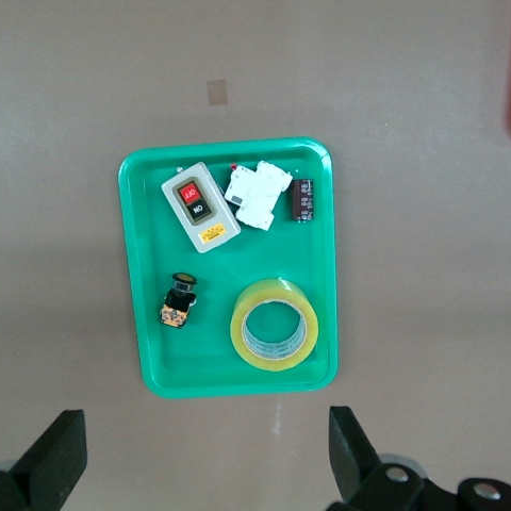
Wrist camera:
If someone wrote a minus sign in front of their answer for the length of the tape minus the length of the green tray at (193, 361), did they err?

no

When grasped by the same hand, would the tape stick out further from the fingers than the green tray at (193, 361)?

no

